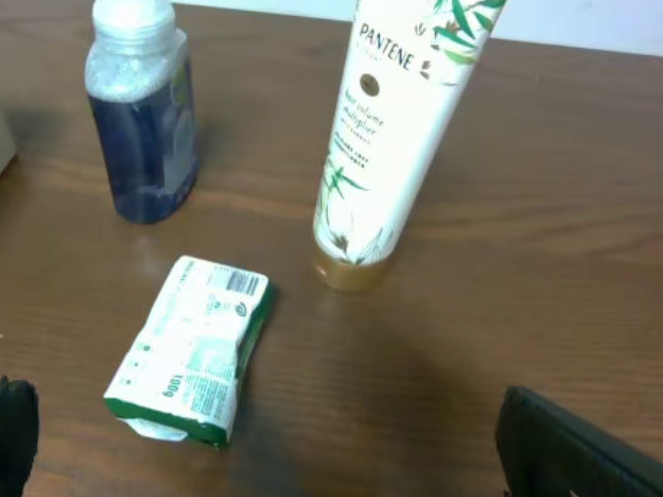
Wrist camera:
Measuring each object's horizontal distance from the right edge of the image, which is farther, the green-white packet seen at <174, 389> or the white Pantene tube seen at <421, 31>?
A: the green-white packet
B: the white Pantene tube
A
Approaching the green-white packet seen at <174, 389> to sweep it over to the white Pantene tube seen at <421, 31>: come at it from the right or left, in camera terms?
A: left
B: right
A
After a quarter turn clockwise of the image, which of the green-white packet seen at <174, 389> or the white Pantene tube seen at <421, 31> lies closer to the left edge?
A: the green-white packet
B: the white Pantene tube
A
